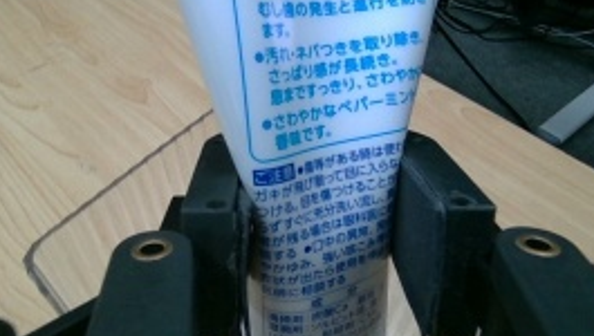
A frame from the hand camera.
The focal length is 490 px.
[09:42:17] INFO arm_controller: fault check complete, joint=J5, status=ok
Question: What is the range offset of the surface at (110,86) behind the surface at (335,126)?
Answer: I'd say 28.0 centimetres.

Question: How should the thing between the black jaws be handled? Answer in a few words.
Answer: Grip gently, don't squeeze hard

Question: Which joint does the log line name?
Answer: The log line names joint J5.

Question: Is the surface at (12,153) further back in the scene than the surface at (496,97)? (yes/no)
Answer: No

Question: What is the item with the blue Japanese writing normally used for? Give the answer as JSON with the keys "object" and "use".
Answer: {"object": "toothpaste tube", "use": "cleaning teeth"}

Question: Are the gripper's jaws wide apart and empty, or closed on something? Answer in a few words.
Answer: Closed on something

